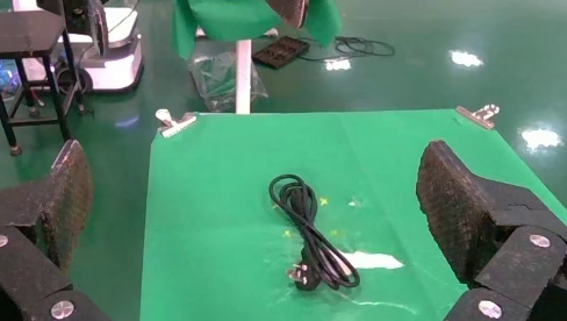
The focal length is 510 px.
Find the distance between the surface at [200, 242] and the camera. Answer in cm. 64.7 cm.
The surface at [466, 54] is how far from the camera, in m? 2.291 m.
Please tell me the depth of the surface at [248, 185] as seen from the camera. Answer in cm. 74.3 cm.
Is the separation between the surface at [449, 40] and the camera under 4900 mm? Yes.
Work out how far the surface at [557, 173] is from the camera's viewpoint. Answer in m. 1.660 m.
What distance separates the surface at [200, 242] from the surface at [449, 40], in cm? 205.7 cm.
